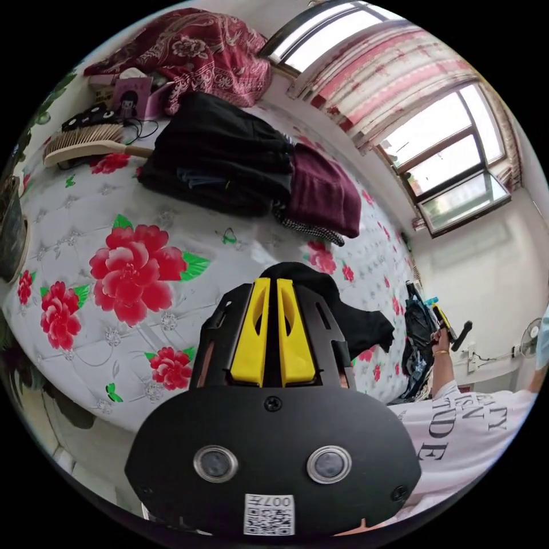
Input: How far is the maroon garment @ (x=326, y=194) from me, looking through this camera? I need it in millimetres. Roughly is fine.
Output: ~468 millimeters
Input: The surface at (x=402, y=300) — depth? I need it in millimetres. Roughly is fine.
Output: ~1146 millimeters
Input: What's the depth to the surface at (x=214, y=240)? I need it in millimetres. Roughly is fine.
Output: ~389 millimeters
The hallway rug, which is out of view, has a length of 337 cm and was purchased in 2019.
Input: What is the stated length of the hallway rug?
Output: The stated length of the hallway rug is 337 cm.
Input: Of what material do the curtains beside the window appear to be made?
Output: The curtains appear to be made of fabric.
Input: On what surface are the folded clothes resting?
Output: A bed with a floral cover
Input: Can you measure the maroon garment @ (x=326, y=194) to the surface at (x=214, y=240)? I need it in millimetres. Roughly is fine.
Output: ~374 millimeters
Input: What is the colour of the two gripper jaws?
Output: Yellow
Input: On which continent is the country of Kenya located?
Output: Africa
